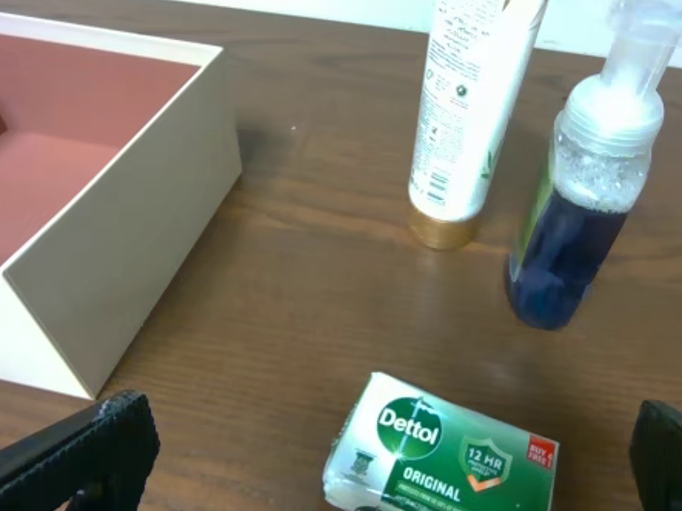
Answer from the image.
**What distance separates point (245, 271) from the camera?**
12.0 inches

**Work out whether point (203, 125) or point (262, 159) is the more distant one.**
point (262, 159)

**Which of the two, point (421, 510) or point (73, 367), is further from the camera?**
point (73, 367)

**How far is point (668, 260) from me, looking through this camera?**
12.4 inches

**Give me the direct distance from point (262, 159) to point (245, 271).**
4.5 inches

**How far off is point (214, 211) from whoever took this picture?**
13.3 inches

